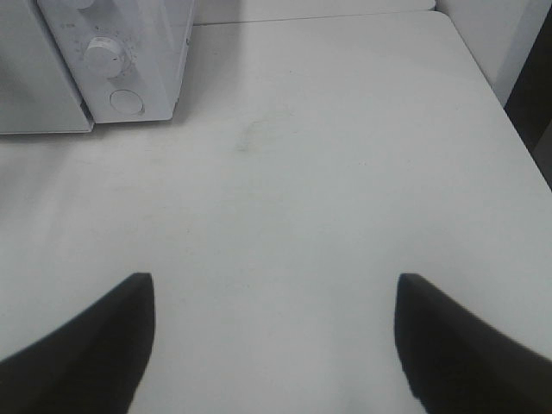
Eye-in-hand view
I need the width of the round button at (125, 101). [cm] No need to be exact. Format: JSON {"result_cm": 4}
